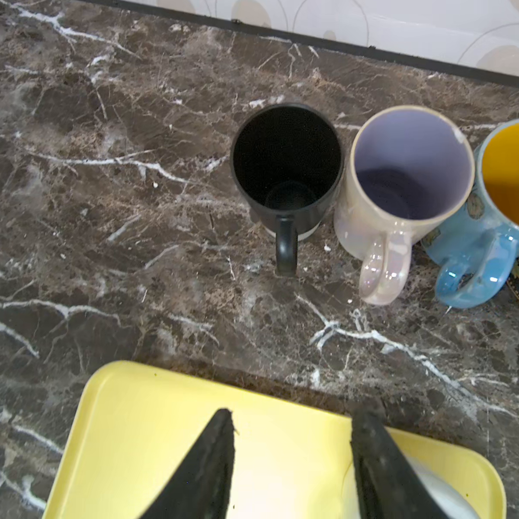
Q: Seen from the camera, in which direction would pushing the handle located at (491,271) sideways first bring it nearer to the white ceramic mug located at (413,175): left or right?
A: Left.
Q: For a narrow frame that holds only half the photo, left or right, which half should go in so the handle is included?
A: Right.
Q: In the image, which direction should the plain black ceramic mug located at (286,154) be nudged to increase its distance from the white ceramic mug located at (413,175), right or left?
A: Left.
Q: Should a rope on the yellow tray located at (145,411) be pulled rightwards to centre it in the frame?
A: Yes.
